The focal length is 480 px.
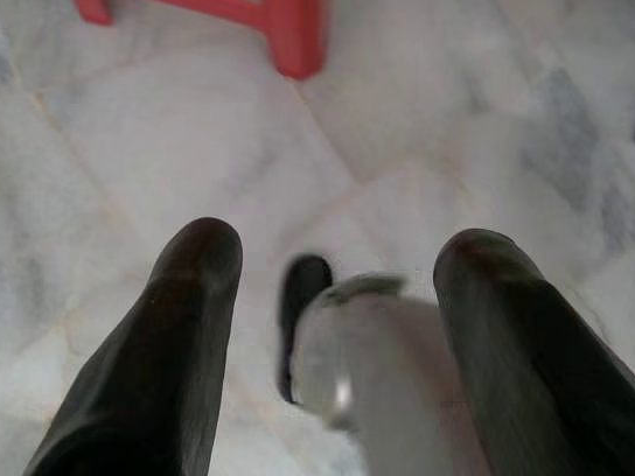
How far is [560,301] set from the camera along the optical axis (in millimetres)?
73

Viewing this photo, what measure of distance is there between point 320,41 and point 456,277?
0.538 metres

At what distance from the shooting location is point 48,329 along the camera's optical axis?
622 mm

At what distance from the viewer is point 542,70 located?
2.174ft

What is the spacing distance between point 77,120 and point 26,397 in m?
0.378

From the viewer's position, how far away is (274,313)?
635mm

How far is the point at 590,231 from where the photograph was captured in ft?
2.179

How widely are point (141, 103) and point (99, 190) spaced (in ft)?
0.431

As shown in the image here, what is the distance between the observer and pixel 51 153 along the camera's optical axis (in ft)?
2.040

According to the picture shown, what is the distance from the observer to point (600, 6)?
0.685 m

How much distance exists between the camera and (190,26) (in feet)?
2.060

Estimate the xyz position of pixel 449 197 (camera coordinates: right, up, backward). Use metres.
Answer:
(0.180, 0.056, -0.649)

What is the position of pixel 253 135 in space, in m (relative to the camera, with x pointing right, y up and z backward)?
(-0.087, 0.139, -0.633)

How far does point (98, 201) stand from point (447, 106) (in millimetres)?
493

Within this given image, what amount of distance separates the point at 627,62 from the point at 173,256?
0.800 metres

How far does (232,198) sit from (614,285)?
0.545 m

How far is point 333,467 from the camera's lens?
0.633 meters

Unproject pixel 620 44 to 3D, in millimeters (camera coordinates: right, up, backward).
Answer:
(437, 279, -682)
